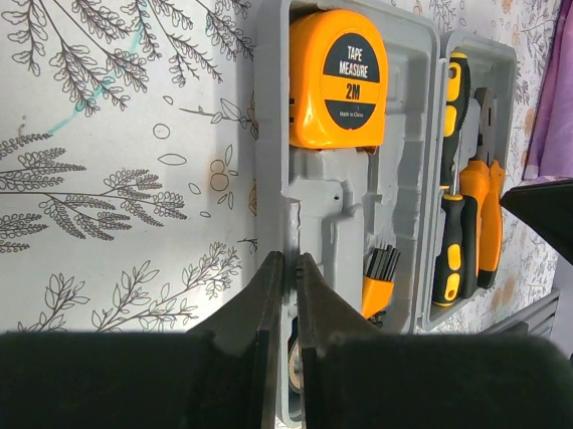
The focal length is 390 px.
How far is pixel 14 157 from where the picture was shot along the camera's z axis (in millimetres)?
116

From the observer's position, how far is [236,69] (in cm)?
16.0

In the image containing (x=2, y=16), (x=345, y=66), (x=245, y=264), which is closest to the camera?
(x=2, y=16)

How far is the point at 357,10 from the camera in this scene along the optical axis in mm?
175

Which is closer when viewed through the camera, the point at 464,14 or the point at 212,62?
the point at 212,62

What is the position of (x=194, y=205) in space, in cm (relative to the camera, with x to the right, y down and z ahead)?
(-3.7, -0.4, 15.9)

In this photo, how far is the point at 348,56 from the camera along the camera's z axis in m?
0.162

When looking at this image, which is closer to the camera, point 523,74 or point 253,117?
point 253,117

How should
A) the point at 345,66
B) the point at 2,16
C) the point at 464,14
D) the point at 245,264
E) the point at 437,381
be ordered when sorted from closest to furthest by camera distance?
the point at 437,381, the point at 2,16, the point at 345,66, the point at 245,264, the point at 464,14

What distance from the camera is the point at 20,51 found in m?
0.112

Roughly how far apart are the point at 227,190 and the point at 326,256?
62mm

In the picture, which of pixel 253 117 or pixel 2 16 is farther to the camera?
pixel 253 117

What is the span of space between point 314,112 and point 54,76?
0.089 meters

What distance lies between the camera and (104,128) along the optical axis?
0.131m

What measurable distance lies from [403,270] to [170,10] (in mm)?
197

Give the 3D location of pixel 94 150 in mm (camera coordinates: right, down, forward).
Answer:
(-63, -21, 130)

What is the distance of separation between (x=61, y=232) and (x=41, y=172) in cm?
2.0

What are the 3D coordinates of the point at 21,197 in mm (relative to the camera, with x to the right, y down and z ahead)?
(-80, -5, 119)

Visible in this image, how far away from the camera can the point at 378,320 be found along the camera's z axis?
255 mm

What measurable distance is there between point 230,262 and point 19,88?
0.100 m

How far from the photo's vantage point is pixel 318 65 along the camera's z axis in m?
0.152

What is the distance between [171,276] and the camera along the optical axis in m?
0.158

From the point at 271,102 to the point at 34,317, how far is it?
111 millimetres
